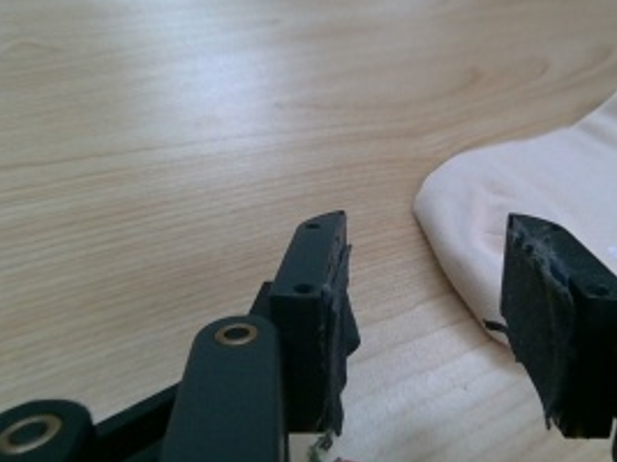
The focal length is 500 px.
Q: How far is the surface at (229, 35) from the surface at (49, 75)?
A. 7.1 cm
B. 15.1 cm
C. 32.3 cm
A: A.
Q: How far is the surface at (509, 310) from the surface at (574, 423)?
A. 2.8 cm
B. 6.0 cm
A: A.
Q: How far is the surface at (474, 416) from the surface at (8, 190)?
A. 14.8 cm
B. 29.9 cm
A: A.
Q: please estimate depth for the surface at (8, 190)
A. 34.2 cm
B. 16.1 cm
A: B.
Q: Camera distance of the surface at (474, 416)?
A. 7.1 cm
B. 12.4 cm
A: B.
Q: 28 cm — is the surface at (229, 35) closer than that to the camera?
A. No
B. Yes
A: B.
